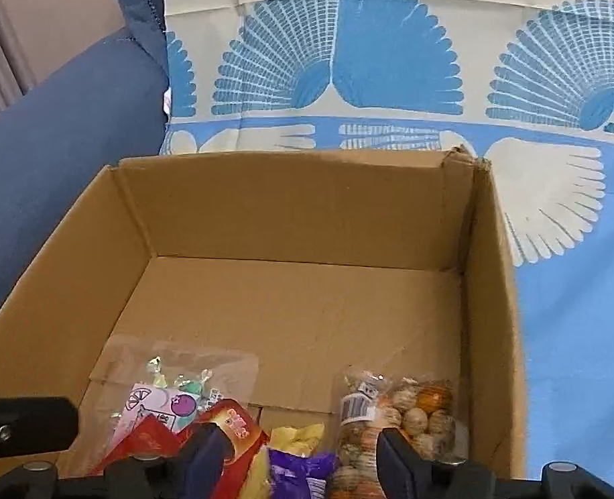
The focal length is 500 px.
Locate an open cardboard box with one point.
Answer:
(491, 286)

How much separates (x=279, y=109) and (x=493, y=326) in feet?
1.171

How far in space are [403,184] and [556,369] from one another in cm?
17.4

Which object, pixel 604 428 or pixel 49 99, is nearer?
pixel 604 428

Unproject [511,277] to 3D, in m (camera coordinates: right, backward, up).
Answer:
(0.102, -0.237, -0.012)

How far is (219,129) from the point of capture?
550 mm

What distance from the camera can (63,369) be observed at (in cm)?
31.6

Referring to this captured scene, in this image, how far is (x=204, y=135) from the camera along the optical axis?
553 millimetres

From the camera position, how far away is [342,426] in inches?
10.69

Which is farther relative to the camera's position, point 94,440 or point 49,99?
point 49,99

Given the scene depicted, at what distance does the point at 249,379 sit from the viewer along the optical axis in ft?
1.074

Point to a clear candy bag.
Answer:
(166, 400)

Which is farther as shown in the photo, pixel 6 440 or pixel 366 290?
pixel 366 290

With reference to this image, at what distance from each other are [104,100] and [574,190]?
49.1 centimetres

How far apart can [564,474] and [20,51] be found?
1.110 meters

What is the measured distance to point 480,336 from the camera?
28.5cm

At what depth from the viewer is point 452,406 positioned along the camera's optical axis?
0.912ft

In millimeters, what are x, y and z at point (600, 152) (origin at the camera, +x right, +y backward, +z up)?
(305, -456, 111)

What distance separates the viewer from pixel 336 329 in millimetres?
353
